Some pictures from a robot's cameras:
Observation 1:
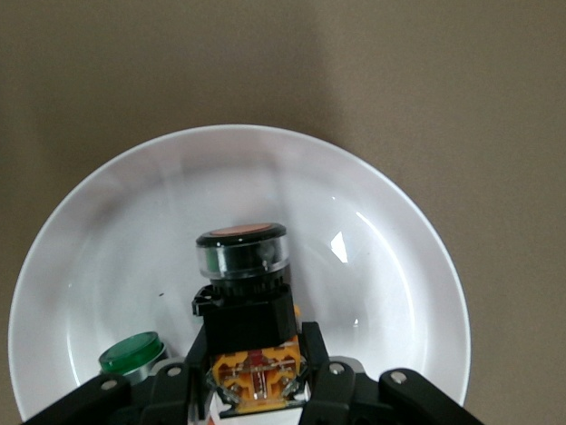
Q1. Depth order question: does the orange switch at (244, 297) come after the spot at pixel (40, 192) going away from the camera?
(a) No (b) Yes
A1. a

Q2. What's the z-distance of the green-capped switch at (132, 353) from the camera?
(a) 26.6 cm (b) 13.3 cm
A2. b

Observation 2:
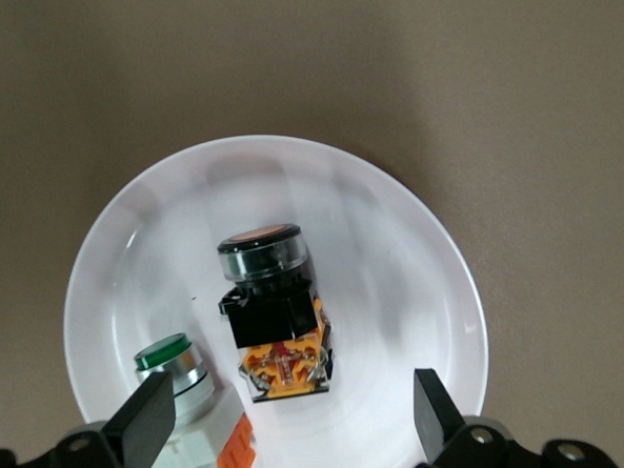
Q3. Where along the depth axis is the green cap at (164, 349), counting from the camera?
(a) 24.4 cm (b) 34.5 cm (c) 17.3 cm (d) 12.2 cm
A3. c

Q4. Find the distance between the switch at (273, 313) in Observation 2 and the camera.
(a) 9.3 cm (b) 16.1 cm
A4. b

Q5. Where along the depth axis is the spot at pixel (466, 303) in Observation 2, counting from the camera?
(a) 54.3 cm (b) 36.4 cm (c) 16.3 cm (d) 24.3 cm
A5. c

